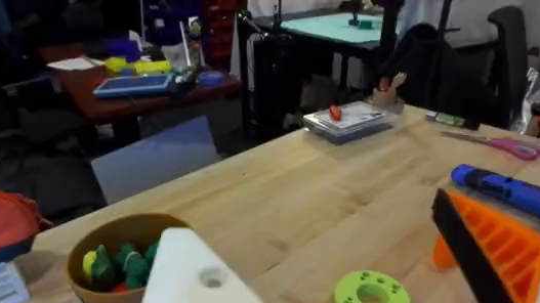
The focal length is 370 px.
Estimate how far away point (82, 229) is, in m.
0.610
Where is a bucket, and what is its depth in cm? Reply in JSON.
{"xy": [120, 271], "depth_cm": 43.4}
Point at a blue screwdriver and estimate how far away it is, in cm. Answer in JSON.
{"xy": [520, 195], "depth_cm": 60.3}
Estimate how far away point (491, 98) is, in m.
1.738
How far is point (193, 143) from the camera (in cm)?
178.3
